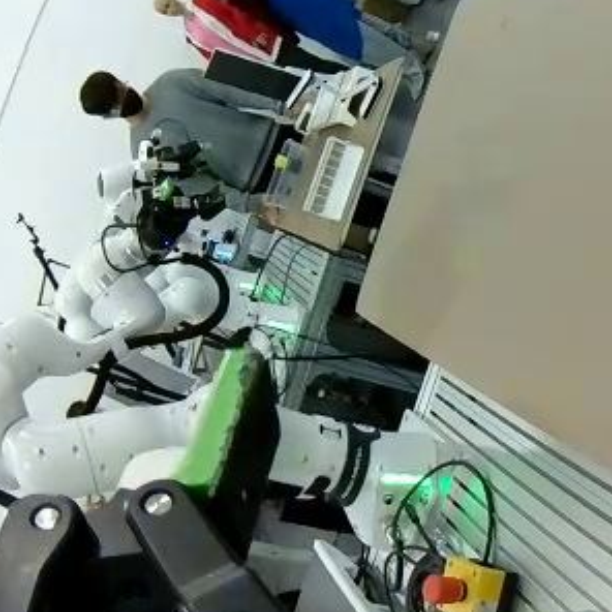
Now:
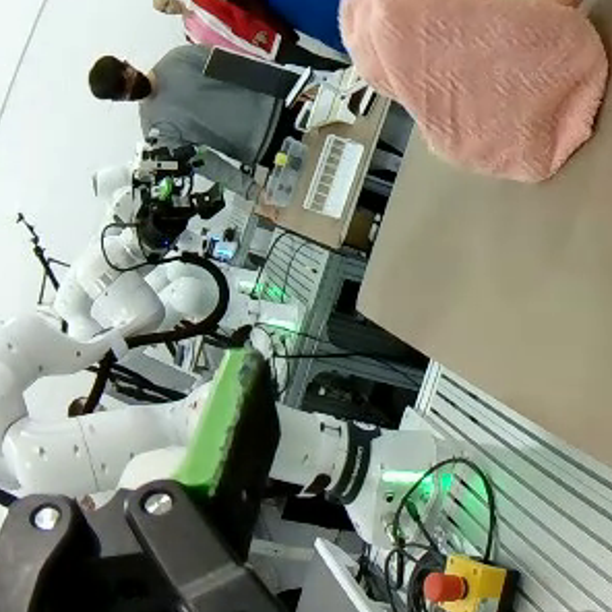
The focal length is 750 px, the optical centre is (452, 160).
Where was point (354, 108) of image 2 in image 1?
[354, 111]
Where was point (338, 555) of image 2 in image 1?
[336, 557]
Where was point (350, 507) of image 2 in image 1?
[349, 509]
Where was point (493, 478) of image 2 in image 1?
[492, 481]
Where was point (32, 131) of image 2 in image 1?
[31, 132]
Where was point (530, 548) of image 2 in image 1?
[529, 551]
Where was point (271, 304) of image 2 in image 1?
[271, 306]
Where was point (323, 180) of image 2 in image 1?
[323, 183]
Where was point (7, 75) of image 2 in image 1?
[7, 76]
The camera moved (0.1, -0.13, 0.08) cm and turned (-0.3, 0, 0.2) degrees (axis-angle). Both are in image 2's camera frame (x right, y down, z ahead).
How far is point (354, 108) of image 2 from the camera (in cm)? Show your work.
Same point in image 1: (354, 111)
Lens distortion: small
Without the rotation = (354, 111) rotated by (0.3, 0, -0.2) degrees = (354, 107)
Shift in y = 107 − 108 = -1 px, too small to triangulate
Depth by eye ≈ 258.4 cm
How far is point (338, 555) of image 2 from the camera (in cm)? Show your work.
Same point in image 1: (336, 557)
Lens distortion: too large to triangulate
Depth by eye ≈ 116.2 cm
